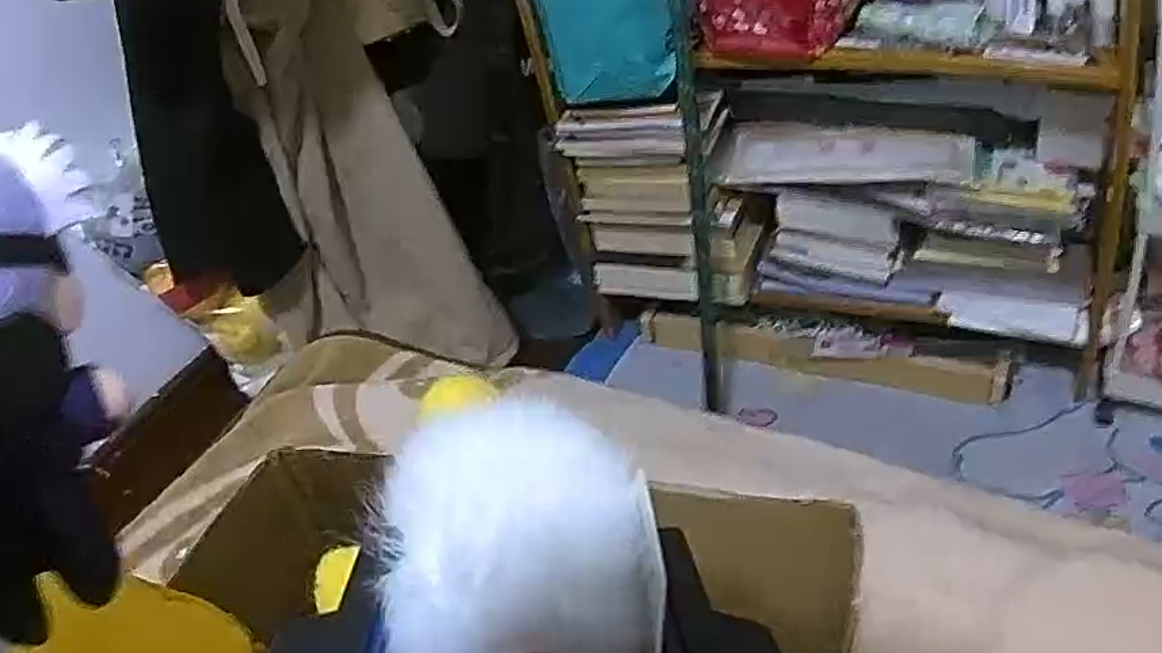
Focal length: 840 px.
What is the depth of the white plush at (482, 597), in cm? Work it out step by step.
Actual size ≈ 3.4 cm
Opposite edges: (381, 602), (664, 590)
Apparent size = sqrt((664 - 381)^2 + (602 - 590)^2) = 283 px
Depth = focal length * actual size / apparent size = 840 * 3.4 / 283 = 10.1 cm
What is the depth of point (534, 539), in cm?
9.5
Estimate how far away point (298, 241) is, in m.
1.091
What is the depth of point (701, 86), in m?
0.935
